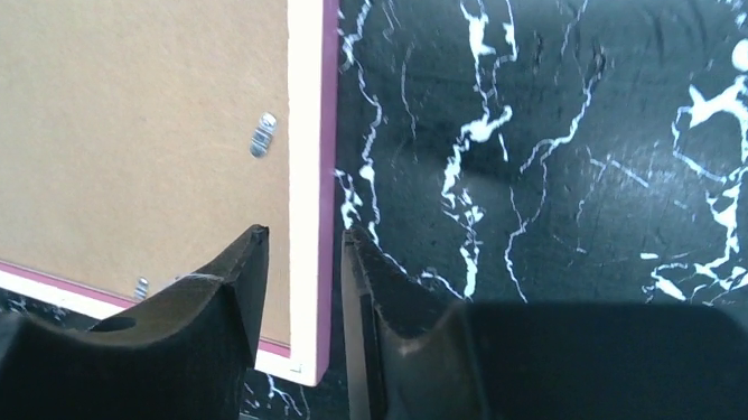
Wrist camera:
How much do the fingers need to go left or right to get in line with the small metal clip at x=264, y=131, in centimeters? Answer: It comes to 2.2 cm to the left.
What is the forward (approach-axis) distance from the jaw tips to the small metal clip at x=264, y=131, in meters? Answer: About 0.095 m.
